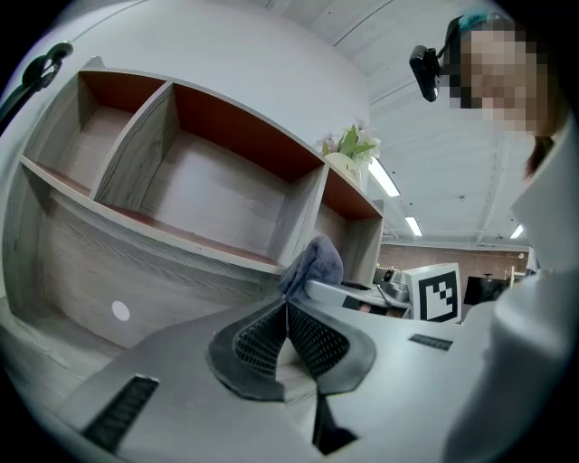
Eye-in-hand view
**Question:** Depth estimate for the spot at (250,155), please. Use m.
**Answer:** ~0.276 m.

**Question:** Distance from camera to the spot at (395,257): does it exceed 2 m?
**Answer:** Yes.

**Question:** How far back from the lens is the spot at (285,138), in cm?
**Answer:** ~20.5 cm.

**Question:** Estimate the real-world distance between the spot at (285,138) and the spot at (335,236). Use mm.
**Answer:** ~332 mm.

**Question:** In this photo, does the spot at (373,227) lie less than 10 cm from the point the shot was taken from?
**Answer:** No.

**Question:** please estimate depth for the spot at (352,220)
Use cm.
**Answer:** ~44.6 cm.

